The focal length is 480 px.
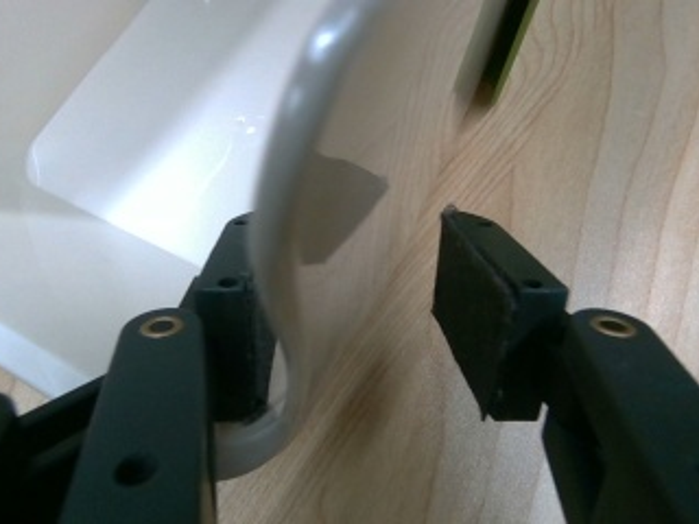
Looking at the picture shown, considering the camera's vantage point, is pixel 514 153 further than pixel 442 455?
Yes

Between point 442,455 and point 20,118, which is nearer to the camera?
point 442,455

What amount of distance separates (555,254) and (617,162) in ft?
0.13

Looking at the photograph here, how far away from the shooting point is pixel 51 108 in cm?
17.7

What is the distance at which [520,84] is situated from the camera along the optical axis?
0.17 m

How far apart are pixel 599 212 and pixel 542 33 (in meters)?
0.07

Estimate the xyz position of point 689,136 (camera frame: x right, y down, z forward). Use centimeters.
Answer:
(11.0, -4.1, 15.9)

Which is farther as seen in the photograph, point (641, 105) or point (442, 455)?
point (641, 105)

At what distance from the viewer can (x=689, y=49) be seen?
17.3 cm

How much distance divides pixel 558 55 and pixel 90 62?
177 millimetres

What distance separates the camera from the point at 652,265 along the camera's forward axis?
14.2 centimetres

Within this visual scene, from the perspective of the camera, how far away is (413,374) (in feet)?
0.43

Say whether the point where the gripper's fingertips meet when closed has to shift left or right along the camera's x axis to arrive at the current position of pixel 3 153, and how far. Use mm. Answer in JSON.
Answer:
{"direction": "left", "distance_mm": 132}

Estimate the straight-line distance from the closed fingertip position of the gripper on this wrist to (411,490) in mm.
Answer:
57

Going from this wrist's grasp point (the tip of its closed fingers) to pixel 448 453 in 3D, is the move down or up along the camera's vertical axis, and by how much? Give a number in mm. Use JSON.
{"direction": "down", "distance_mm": 47}

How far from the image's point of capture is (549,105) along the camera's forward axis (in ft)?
0.54

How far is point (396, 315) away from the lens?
0.14m

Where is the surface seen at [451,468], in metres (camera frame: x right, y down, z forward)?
(0.026, 0.053, 0.122)

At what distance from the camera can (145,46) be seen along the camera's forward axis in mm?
185

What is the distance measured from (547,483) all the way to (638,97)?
129mm

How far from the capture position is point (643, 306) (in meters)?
0.14

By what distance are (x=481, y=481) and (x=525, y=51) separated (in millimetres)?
145

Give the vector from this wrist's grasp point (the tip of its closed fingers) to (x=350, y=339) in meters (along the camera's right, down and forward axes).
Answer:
(-0.004, 0.020, 0.023)

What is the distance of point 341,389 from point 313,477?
23 mm

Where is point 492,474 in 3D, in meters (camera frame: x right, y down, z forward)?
(0.036, 0.054, 0.122)
